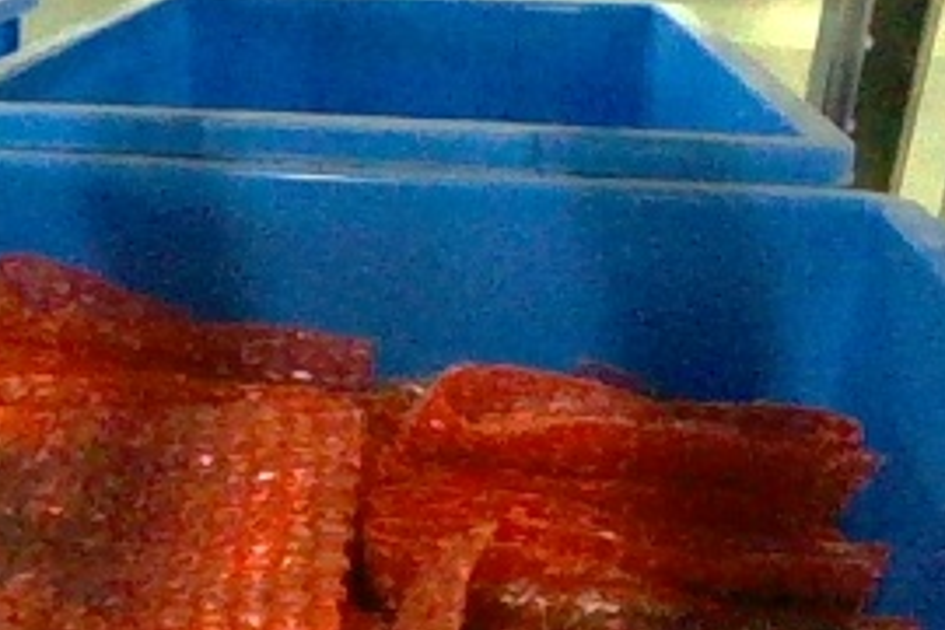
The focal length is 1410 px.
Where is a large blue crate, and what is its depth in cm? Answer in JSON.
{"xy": [197, 75], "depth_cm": 90.7}
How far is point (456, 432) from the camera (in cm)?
40.5
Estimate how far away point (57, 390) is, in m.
0.447
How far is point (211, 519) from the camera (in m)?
0.385
